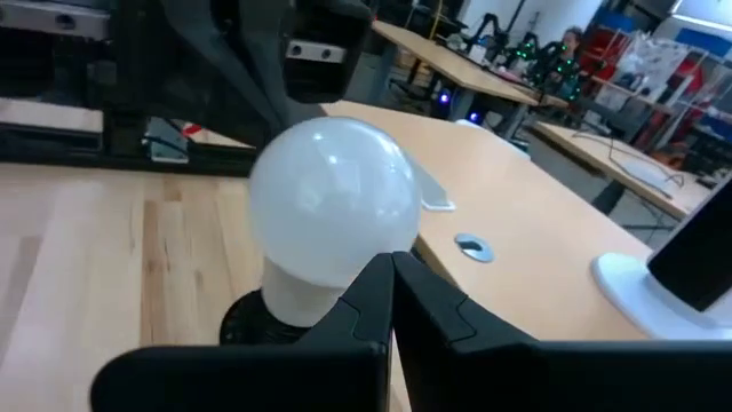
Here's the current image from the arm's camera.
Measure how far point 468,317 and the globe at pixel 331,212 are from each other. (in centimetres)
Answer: 5.7 cm
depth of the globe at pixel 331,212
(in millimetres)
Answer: 113 mm
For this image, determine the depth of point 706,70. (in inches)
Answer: 152.2 in
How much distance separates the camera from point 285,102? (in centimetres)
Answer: 14.1 cm
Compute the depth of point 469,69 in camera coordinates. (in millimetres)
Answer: 2935 mm
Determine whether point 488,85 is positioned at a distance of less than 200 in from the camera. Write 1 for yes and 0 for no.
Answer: 1
